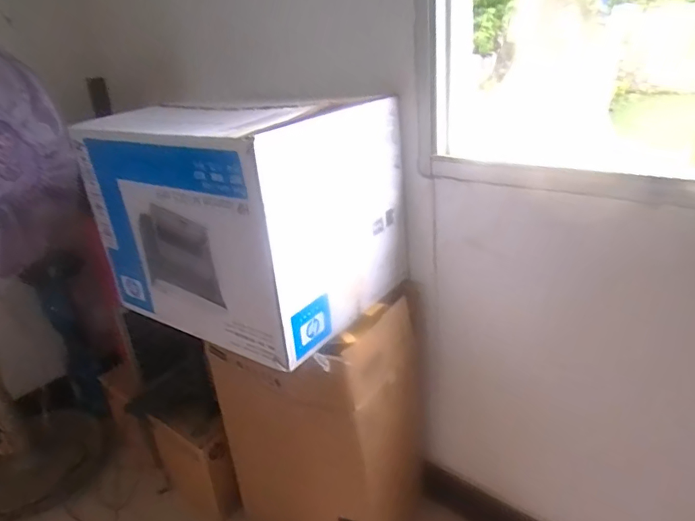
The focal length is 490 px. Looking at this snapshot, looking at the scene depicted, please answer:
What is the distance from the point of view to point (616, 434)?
2.897 ft

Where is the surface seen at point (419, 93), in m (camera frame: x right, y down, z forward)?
(0.139, -0.324, 0.957)

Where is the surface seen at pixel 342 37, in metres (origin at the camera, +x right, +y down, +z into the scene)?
(-0.015, -0.666, 1.472)

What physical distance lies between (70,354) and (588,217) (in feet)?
5.26

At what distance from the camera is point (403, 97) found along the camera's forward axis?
0.98 metres

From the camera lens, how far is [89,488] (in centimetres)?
137.9

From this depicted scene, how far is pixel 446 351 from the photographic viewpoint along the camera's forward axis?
1061 millimetres

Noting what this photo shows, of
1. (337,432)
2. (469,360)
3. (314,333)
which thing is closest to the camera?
(314,333)

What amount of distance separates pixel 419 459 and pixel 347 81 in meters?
1.10

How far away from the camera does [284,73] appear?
1.43 metres

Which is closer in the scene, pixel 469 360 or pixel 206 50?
pixel 469 360

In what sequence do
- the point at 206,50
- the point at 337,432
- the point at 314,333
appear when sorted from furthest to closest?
the point at 206,50 → the point at 337,432 → the point at 314,333

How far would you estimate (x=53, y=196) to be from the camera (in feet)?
3.74

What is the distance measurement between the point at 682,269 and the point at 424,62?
0.57m

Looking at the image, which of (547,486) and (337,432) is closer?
(547,486)

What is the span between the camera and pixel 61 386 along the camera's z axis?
5.372 feet

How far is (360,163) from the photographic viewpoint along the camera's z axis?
85.9 cm

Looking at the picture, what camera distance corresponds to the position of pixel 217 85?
135.9 cm

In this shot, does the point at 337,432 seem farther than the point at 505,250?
Yes

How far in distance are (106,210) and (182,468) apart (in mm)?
780

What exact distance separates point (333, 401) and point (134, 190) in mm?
689

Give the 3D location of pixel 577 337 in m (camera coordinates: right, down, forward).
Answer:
(0.422, 0.141, 0.906)

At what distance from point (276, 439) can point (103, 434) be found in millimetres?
551
